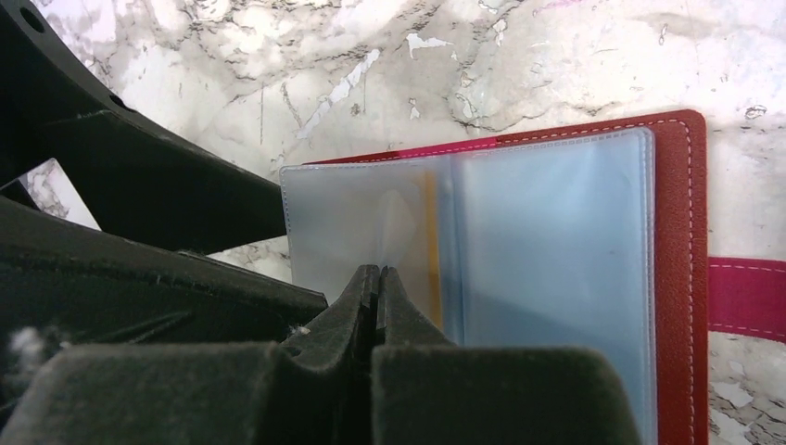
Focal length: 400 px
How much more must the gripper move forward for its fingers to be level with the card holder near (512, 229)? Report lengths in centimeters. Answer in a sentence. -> The fingertips would come level with the card holder near (512, 229) after a forward move of 0.6 centimetres.
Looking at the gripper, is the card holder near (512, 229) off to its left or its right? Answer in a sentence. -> To grasp the card holder near (512, 229), the jaws have to slide right.
